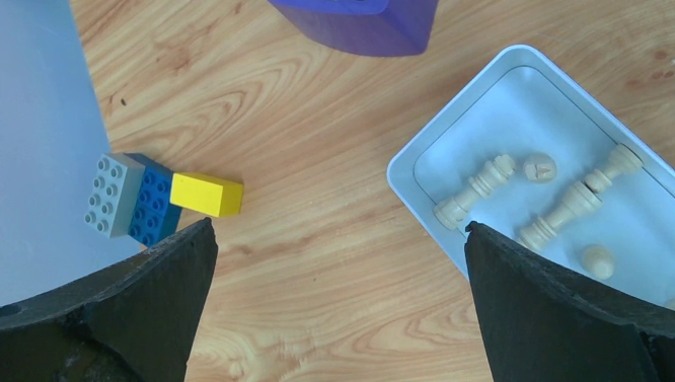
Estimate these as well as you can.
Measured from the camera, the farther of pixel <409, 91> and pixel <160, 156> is pixel <160, 156>.
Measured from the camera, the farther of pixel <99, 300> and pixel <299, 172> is pixel <299, 172>.
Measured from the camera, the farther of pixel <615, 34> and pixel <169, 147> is pixel <169, 147>.
